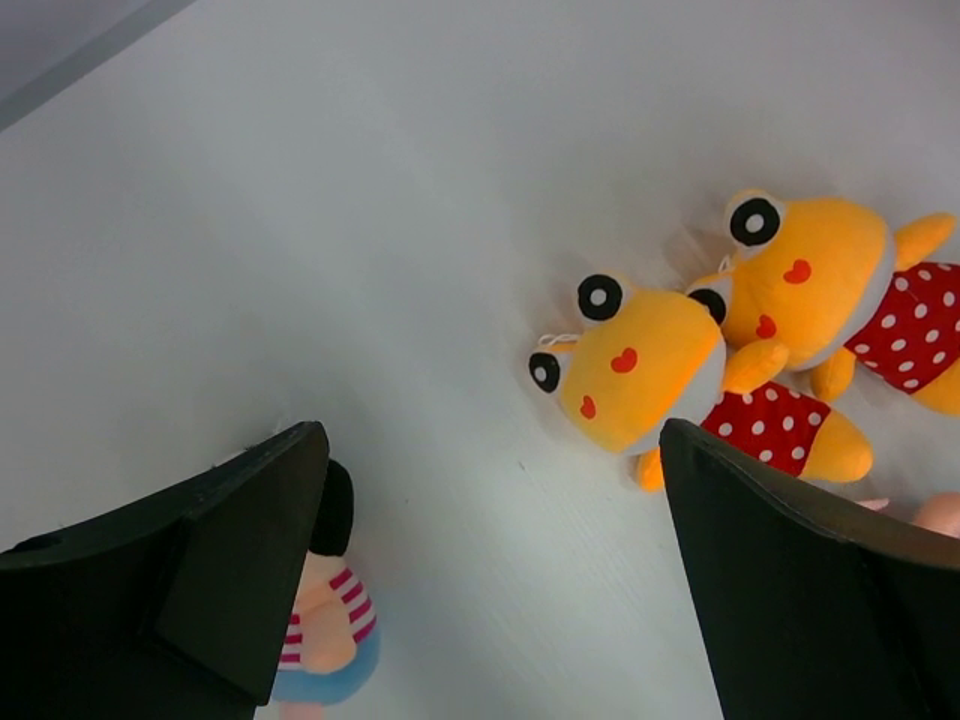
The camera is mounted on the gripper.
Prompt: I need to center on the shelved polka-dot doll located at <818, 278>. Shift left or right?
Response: Right for the shelved polka-dot doll located at <818, 278>.

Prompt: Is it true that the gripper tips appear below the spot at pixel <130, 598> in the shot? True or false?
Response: False.

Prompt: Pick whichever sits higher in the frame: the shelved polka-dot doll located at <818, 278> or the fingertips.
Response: In the frame, the shelved polka-dot doll located at <818, 278> appears higher than the fingertips.

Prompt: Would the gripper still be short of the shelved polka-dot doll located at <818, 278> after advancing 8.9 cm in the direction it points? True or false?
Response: true

